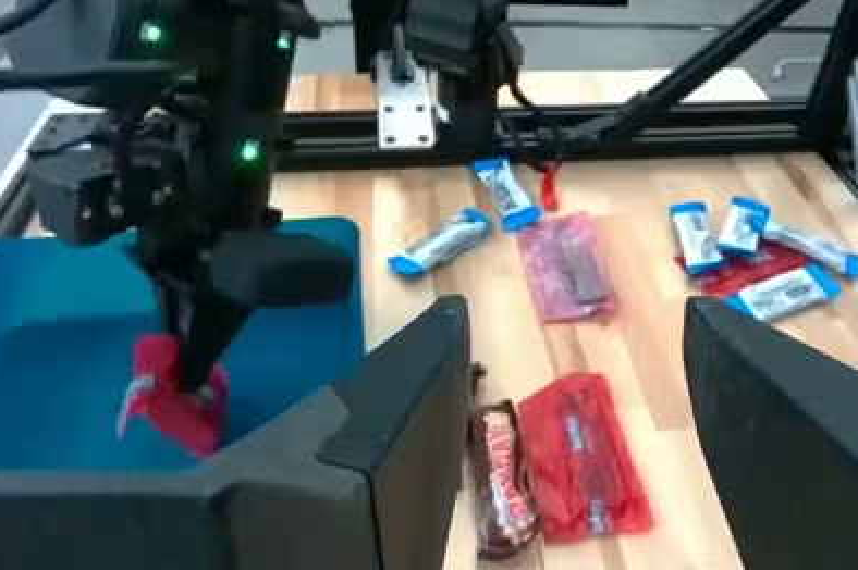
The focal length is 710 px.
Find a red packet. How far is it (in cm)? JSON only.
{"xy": [589, 492], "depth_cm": 40.2}
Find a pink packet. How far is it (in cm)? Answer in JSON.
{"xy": [560, 249], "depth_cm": 57.3}
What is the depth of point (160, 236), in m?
0.354
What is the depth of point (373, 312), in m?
0.510
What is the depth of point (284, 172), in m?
0.632
